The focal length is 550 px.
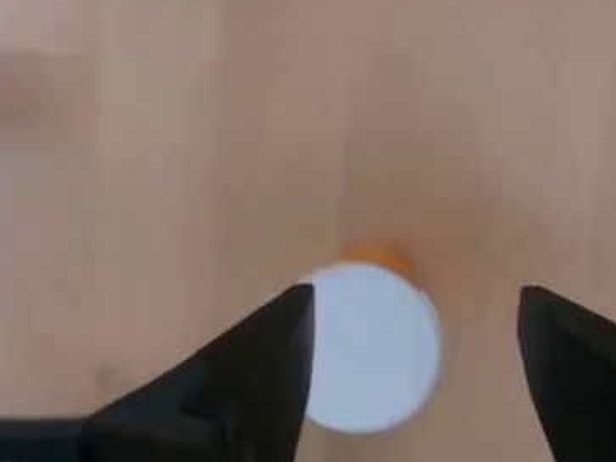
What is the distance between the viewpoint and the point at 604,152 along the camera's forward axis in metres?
0.190

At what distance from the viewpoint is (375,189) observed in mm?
205

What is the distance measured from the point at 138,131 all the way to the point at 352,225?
0.089 meters

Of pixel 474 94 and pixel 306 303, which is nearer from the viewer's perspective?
pixel 306 303

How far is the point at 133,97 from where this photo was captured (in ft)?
0.710

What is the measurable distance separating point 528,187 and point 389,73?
66 millimetres

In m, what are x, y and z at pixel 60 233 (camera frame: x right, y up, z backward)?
(-0.096, -0.001, -0.227)

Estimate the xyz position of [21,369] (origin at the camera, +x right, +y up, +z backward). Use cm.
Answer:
(-11.6, -5.6, -23.7)

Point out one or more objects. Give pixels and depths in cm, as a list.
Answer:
- white cap (365, 349): 14.7 cm

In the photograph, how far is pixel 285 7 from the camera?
20.3 cm

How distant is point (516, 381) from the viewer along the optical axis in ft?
0.672

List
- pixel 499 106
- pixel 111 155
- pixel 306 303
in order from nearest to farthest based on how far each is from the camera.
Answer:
pixel 306 303 → pixel 499 106 → pixel 111 155

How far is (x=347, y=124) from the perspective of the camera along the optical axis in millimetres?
204

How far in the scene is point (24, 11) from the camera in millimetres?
220

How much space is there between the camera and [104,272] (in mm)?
226

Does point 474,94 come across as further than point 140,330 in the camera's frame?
No

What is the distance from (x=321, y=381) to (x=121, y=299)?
109 millimetres

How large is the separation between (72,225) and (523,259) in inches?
6.87
